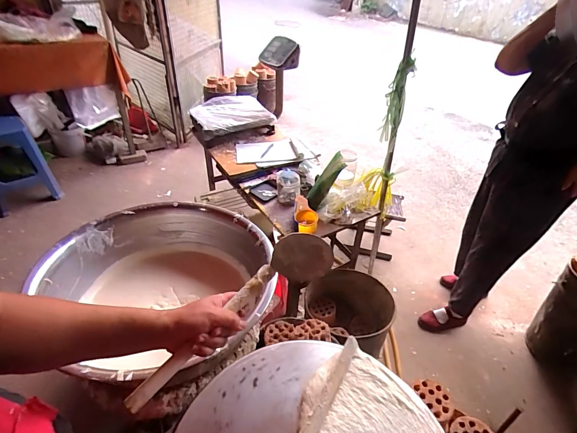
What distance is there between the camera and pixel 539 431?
1257 millimetres

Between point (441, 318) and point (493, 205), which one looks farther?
point (441, 318)

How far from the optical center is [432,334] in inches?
62.33

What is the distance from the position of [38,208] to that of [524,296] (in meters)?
3.016

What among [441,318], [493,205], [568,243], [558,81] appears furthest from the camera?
[568,243]

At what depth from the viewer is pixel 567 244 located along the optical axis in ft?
7.425

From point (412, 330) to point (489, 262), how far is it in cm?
46.6

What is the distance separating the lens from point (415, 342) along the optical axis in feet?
5.080

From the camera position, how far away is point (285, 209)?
124.3 cm

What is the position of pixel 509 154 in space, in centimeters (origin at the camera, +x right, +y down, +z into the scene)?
(87.7, -24.6, 131.6)

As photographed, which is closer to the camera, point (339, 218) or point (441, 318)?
point (339, 218)

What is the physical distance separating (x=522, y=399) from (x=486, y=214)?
29.94 inches

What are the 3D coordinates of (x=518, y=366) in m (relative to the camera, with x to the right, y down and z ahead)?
(1.020, 0.666, 1.475)

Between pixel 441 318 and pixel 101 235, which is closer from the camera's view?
pixel 101 235

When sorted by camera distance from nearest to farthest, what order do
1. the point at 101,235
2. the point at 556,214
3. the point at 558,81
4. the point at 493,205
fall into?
the point at 101,235, the point at 558,81, the point at 556,214, the point at 493,205

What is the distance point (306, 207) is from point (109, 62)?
2.070 metres

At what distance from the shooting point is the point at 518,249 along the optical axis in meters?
1.380

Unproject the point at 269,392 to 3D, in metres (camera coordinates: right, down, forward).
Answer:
(-0.029, 0.265, 0.501)

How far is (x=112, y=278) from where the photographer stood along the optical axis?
1.002 metres

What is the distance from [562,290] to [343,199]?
1.067 meters

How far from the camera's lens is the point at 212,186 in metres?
2.020

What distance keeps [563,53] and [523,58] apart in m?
0.110

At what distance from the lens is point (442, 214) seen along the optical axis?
2.514 m
